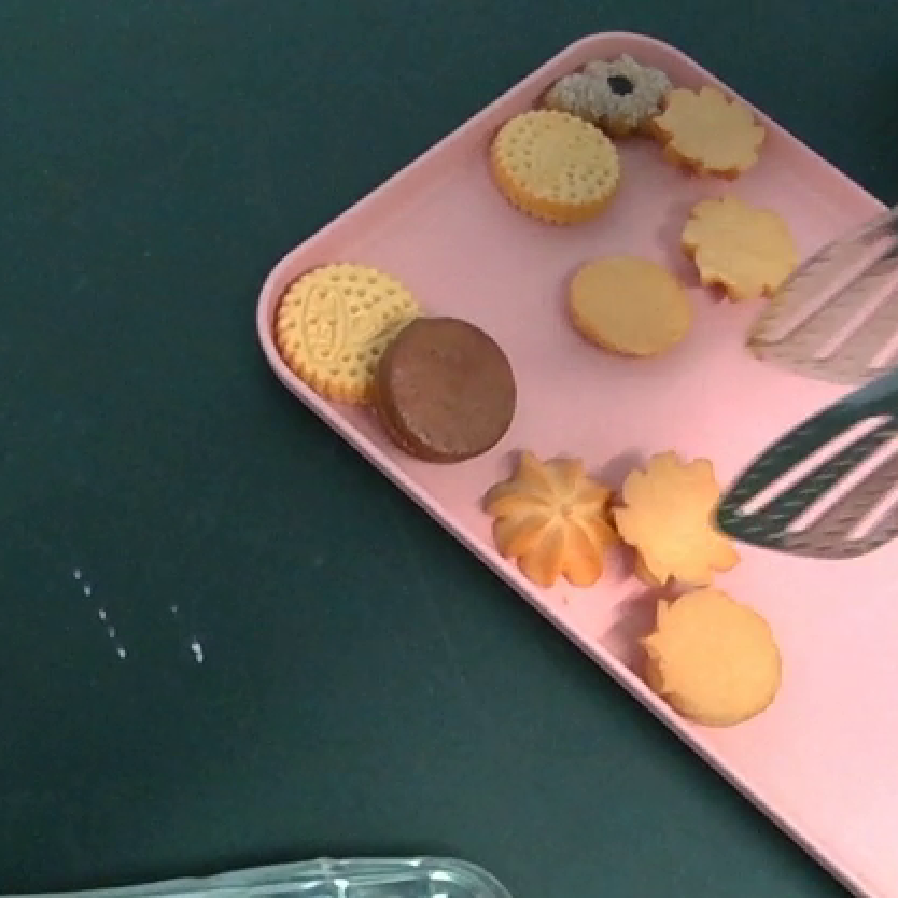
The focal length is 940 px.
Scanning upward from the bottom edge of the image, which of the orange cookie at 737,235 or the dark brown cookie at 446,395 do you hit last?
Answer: the orange cookie
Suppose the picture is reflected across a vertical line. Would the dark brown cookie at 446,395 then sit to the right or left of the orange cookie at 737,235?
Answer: right
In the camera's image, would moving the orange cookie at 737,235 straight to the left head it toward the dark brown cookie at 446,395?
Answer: yes
